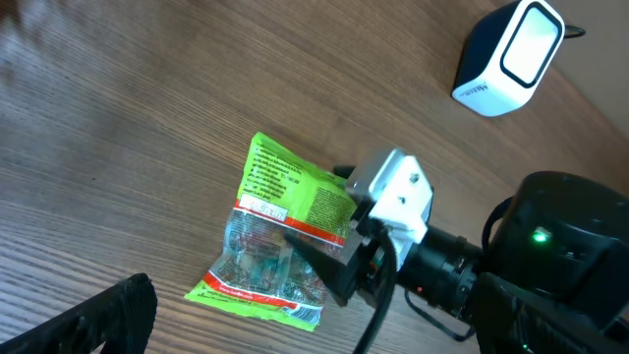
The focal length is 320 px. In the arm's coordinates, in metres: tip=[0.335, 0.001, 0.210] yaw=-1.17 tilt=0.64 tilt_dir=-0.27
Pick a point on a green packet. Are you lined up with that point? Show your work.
Green packet: pixel (260, 283)
Where the gripper would land, going straight down: (214, 219)
Offset right in the picture ≈ 0.038 m
Offset up in the picture ≈ -0.056 m
Picture right, in the arm's axes = (cos(yaw), sin(yaw)) = (cos(-1.17), sin(-1.17)) = (0.390, -0.921)
Picture up, in the arm's axes = (-sin(yaw), cos(yaw)) = (0.921, 0.390)
Move = offset right × picture right + offset up × picture up = 0.038 × (0.390, -0.921) + (-0.056) × (0.921, 0.390) = (-0.037, -0.057) m
Target = tip + move = (0.335, 0.001) + (-0.037, -0.057) = (0.298, -0.056) m
Length of the move = √((-0.037)² + (-0.057)²) = 0.068 m
Lined up (within 0.02 m)? 0.068 ≥ 0.02, so no
